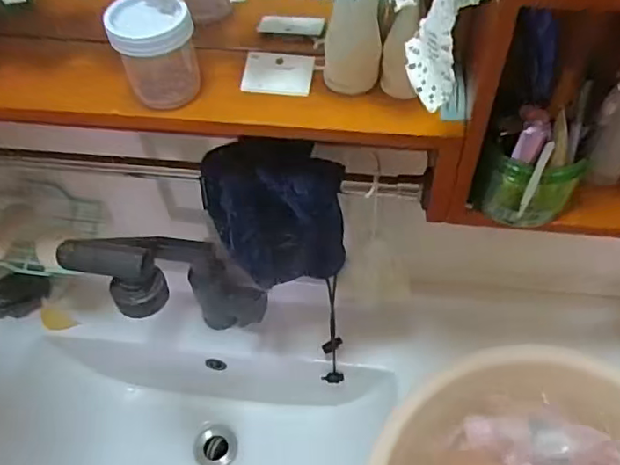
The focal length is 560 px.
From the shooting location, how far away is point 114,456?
76.6 cm

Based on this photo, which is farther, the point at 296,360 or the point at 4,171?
the point at 296,360

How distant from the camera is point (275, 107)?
1.465 feet

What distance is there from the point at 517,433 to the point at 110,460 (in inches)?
21.01

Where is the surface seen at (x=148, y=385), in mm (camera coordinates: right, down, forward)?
(-229, 218, 801)

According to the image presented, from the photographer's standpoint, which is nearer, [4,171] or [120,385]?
[4,171]

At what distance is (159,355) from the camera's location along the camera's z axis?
2.519 feet

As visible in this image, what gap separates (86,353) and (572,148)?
25.68 inches

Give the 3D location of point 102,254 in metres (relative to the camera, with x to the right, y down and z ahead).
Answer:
(-0.173, 0.019, 0.478)

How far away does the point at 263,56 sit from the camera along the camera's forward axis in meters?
0.468

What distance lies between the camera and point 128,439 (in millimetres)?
781

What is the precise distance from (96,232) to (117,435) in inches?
11.34

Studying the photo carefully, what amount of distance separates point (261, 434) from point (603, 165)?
1.871 feet

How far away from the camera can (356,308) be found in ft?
2.439

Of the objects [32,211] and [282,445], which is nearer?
[32,211]

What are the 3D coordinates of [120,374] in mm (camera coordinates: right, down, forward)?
(-265, 201, 792)

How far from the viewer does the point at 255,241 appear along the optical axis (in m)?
0.522

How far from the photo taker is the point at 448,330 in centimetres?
76.0

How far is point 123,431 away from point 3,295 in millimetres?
245

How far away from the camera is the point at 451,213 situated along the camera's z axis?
0.467m

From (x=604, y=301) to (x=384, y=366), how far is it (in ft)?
1.024
